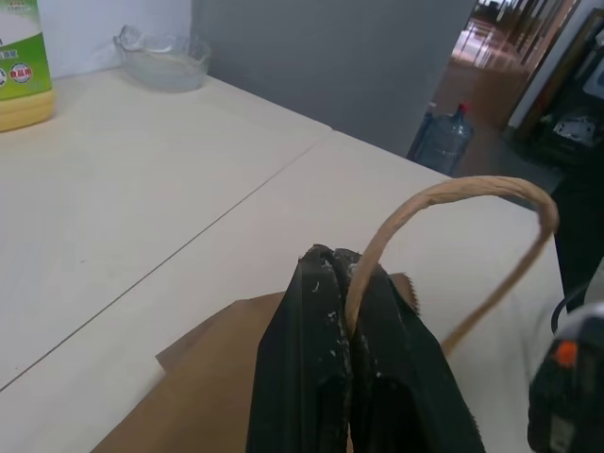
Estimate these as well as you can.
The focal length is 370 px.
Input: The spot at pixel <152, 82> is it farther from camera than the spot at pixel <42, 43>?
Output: Yes
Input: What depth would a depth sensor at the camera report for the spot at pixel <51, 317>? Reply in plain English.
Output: The spot at pixel <51, 317> lies at roughly 0.275 m from the camera.
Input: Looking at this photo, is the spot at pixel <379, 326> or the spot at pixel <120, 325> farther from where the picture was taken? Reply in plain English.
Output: Of the spot at pixel <379, 326> and the spot at pixel <120, 325>, the more remote from the camera is the spot at pixel <120, 325>.
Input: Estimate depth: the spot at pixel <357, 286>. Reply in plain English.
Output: The z-distance from the camera to the spot at pixel <357, 286> is 0.069 m.
